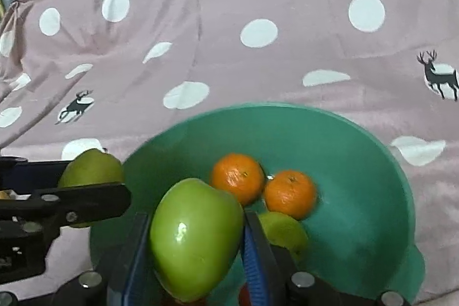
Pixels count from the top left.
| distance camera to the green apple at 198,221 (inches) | 3.9 |
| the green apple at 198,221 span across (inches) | 1.3 |
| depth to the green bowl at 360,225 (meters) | 0.207 |
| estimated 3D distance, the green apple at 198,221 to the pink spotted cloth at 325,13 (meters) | 0.509 |
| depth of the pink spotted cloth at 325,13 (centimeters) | 47.3 |
